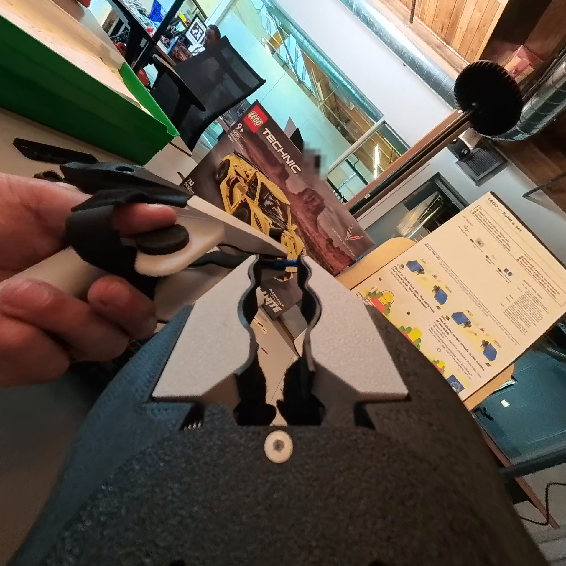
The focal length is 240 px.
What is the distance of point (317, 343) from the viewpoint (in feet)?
0.257

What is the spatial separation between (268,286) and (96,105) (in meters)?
0.401

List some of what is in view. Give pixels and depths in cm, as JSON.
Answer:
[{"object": "lego box", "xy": [275, 189], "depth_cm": 49.0}, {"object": "illustrated instruction sheet", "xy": [459, 291], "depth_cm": 48.2}, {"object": "green bin", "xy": [76, 98], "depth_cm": 33.3}, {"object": "short blue lego pin", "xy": [284, 262], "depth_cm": 14.8}]

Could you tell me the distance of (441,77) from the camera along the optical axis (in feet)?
8.232

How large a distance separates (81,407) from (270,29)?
244.35 inches

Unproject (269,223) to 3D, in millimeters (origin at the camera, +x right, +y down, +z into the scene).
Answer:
(-28, -126, 500)

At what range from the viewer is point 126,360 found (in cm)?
21.3

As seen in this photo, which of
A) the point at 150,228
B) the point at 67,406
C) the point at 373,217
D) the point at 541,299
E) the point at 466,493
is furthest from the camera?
the point at 373,217

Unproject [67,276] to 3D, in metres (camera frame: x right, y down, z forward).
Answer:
(-0.105, -0.003, 0.115)

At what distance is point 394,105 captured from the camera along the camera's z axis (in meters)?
3.399

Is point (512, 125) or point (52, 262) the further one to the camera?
point (512, 125)

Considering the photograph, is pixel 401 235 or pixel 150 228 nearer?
pixel 150 228

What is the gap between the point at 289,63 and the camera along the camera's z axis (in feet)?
13.644

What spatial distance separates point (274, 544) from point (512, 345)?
61.3 cm

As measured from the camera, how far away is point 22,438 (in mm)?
150

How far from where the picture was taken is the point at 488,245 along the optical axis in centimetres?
50.9

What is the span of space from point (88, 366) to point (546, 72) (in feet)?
11.357

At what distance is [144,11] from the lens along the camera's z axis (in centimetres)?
245.0
